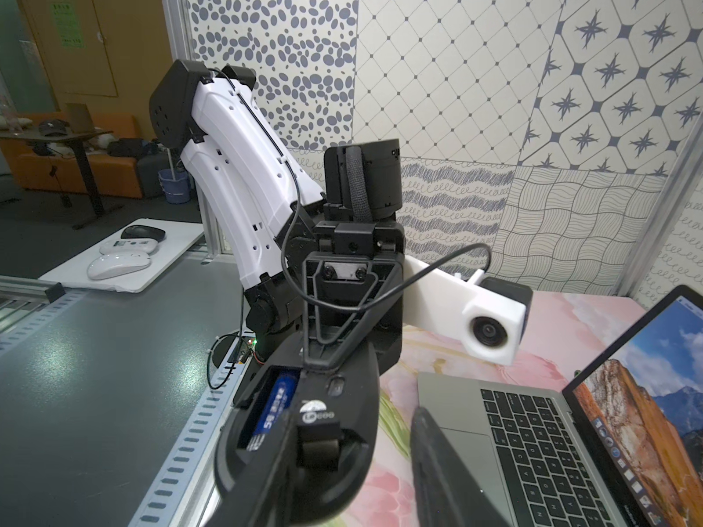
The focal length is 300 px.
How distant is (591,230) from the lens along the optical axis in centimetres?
68.1

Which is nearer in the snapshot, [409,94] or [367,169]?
[367,169]

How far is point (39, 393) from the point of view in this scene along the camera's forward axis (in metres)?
0.42

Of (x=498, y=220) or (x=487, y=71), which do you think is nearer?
(x=487, y=71)

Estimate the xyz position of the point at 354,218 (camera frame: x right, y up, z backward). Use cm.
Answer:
(0.3, 3.6, -25.7)

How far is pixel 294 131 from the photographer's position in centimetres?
63.3

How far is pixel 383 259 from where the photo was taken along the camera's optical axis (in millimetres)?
187

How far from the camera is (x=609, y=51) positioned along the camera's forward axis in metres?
0.53

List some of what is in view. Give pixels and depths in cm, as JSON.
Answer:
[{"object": "wireless mouse receiver", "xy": [319, 423], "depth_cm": 10.3}, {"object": "upturned black mouse", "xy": [356, 379], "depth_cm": 12.9}, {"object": "laptop", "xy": [527, 434], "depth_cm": 39.4}]

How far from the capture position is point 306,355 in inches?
5.46

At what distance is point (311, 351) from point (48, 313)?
0.69m

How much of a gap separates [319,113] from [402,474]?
60.0cm

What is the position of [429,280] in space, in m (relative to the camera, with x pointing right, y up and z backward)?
(0.051, -0.011, -0.196)

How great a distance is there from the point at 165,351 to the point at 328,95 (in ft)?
1.76

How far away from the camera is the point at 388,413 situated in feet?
1.38

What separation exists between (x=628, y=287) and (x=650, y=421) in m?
0.53

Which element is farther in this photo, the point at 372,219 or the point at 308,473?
the point at 372,219

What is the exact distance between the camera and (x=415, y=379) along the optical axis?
18.55 inches
